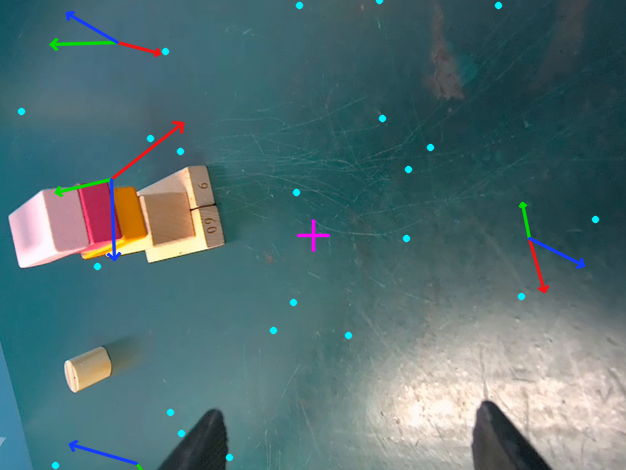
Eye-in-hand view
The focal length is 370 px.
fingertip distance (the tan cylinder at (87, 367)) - 36.3 centimetres
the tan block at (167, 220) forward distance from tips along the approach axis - 13.6 centimetres
